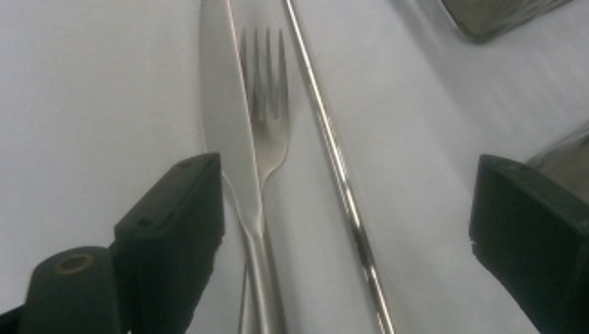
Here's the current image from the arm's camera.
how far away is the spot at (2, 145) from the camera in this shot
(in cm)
The spot at (2, 145) sits about 18.8 cm away.
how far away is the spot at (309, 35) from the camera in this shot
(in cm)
The spot at (309, 35) sits about 19.4 cm away.
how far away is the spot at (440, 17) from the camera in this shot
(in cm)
The spot at (440, 17) sits about 19.3 cm away.
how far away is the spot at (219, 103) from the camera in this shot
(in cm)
The spot at (219, 103) sits about 16.9 cm away.
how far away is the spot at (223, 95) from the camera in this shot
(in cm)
The spot at (223, 95) sits about 16.9 cm away.
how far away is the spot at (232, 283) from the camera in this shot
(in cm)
The spot at (232, 283) sits about 17.3 cm away.
